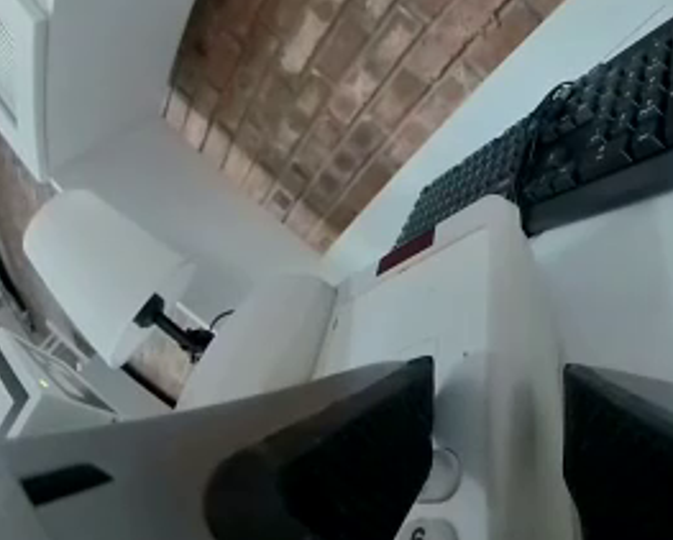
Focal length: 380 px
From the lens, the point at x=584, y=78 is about 21.9 centimeters away.
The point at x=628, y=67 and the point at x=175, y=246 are 67.0 centimeters apart.
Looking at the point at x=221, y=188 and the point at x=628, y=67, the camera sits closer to the point at x=628, y=67.
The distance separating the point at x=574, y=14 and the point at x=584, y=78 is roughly 17.5 centimeters.
